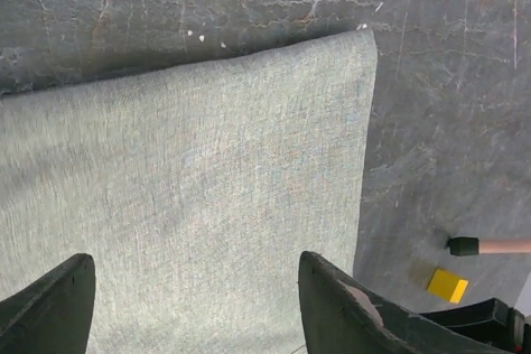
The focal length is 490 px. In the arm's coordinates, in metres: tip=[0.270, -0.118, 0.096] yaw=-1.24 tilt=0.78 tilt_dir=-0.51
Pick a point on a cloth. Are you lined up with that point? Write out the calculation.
Cloth: pixel (180, 170)
Spot straight below the gripper: (75, 181)
Offset right in the image ~ 0.056 m
Offset up in the image ~ -0.007 m, after correcting for the viewing angle (in raw pixels, the point is above the landing spot)
Image right, in the arm's axes = (cos(yaw), sin(yaw)) = (cos(-1.24), sin(-1.24)) = (0.325, -0.946)
Image up, in the arm's axes = (-sin(yaw), cos(yaw)) = (0.946, 0.325)
Move = offset right * image right + offset up * image up = 0.056 * (0.325, -0.946) + (-0.007) * (0.946, 0.325) = (0.012, -0.055) m
Target = tip + move = (0.270, -0.118) + (0.012, -0.055) = (0.282, -0.173) m
Distance to move = sqrt(0.012**2 + (-0.055)**2) = 0.056 m
Lined up (within 0.02 m)? 0.056 >= 0.02, so no
